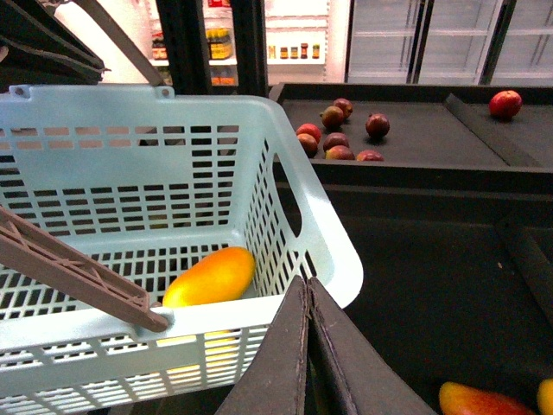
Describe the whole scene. A pale, slotted basket with an orange-yellow fruit inside fills the left side, and dark gripper parts reach in from the bottom. Behind it, several round reddish fruits sit on a dark raised surface, with pale shelving in the background. More orange and yellow items are partly visible at the lower right.
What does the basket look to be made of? Molded plastic
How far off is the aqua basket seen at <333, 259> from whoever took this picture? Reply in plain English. The estimated depth of the aqua basket seen at <333, 259> from the camera is 0.220 meters.
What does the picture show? A pale basket with slotted sides holds an orange-yellow fruit on a dark surface, with round red fruits farther back.
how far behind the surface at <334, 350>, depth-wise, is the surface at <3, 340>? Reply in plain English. The depth of the surface at <3, 340> minus the depth of the surface at <334, 350> comes out to 0.085 meters.
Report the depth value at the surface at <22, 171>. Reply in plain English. Relative to the camera, the surface at <22, 171> sits at a depth of 0.374 meters.
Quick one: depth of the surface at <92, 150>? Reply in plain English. The surface at <92, 150> appears at a camera distance of 0.381 meters.
